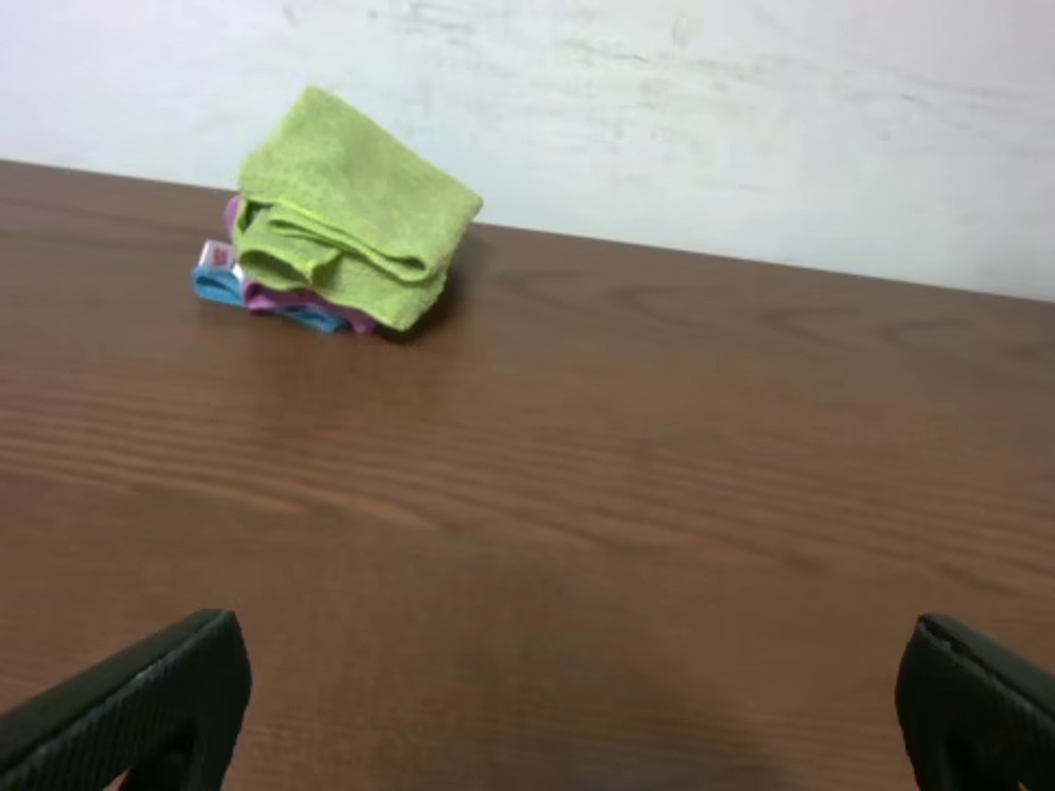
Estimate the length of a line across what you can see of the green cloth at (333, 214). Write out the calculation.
Actual size ≈ 13.4 cm
Endpoints: (248, 157), (442, 286)
Size in pixels = sqrt((442 - 248)^2 + (286 - 157)^2) = 233 px
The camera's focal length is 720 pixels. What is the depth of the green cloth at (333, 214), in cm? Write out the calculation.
Distance from the camera = focal length * actual size / size in pixels = 720 * 13.4 / 233 = 41.4 cm
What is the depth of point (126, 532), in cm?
29.8
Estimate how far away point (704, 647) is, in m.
0.290
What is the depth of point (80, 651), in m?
0.253
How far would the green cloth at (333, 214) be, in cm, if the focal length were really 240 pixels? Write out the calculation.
Distance from the camera = focal length * actual size / size in pixels = 240 * 13.4 / 233 = 13.8 cm
